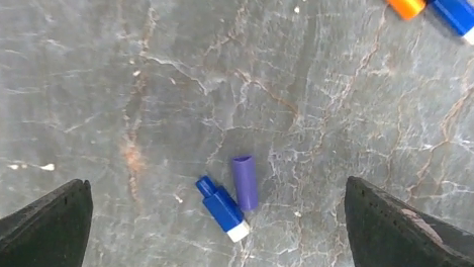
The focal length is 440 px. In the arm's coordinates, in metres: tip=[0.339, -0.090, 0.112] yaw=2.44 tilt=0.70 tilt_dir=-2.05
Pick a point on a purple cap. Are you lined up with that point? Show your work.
Purple cap: pixel (243, 163)
Going straight down, the gripper lands at: (252, 131)
Gap right in the image ~ -0.005 m
Gap up in the image ~ -0.017 m
Image right, in the arm's axes = (cos(yaw), sin(yaw)) = (cos(2.44), sin(2.44)) = (-0.764, 0.645)
Image up, in the arm's axes = (-sin(yaw), cos(yaw)) = (-0.645, -0.764)
Move = gap right * image right + gap up * image up = -0.005 * (-0.764, 0.645) + (-0.017) * (-0.645, -0.764) = (0.015, 0.010) m
Target = tip + move = (0.339, -0.090) + (0.015, 0.010) = (0.354, -0.080) m
Length of the move = sqrt(0.015**2 + 0.010**2) = 0.018 m
Lined up (within 0.02 m)? 0.018 < 0.02, so yes
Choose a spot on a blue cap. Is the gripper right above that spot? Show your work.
Blue cap: pixel (452, 6)
Going straight down, the gripper lands at: (252, 131)
Gap right in the image ~ 0.097 m
Gap up in the image ~ 0.065 m
Image right, in the arm's axes = (cos(yaw), sin(yaw)) = (cos(2.44), sin(2.44)) = (-0.764, 0.645)
Image up, in the arm's axes = (-sin(yaw), cos(yaw)) = (-0.645, -0.764)
Move = gap right * image right + gap up * image up = 0.097 * (-0.764, 0.645) + 0.065 * (-0.645, -0.764) = (-0.116, 0.013) m
Target = tip + move = (0.339, -0.090) + (-0.116, 0.013) = (0.223, -0.077) m
Length of the move = sqrt((-0.116)**2 + 0.013**2) = 0.117 m
Lined up (within 0.02 m)? 0.117 >= 0.02, so no
